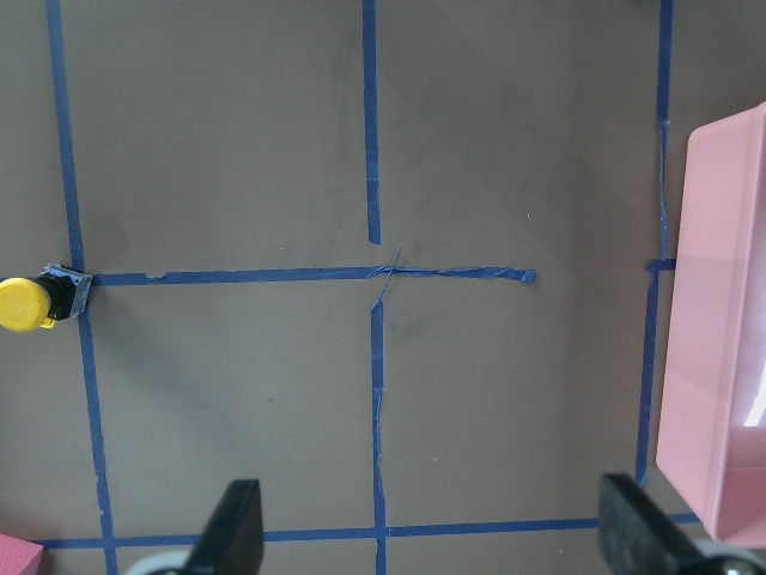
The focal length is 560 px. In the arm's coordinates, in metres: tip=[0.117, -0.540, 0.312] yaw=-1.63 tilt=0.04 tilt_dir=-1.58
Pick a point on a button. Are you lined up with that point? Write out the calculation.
Button: pixel (25, 302)
Going straight down, the gripper lands at: (387, 320)
Error right in the image ≈ -0.251 m
Error up in the image ≈ 0.031 m
Image right, in the arm's axes = (cos(yaw), sin(yaw)) = (cos(-1.63), sin(-1.63)) = (-0.059, -0.998)
Image up, in the arm's axes = (-sin(yaw), cos(yaw)) = (0.998, -0.059)
Move = error right × image right + error up × image up = -0.251 × (-0.059, -0.998) + 0.031 × (0.998, -0.059) = (0.046, 0.249) m
Goal = tip + move = (0.117, -0.540) + (0.046, 0.249) = (0.163, -0.291) m
Length of the move = √(0.046² + 0.249²) = 0.253 m
Lined up (within 0.02 m)? 0.253 ≥ 0.02, so no
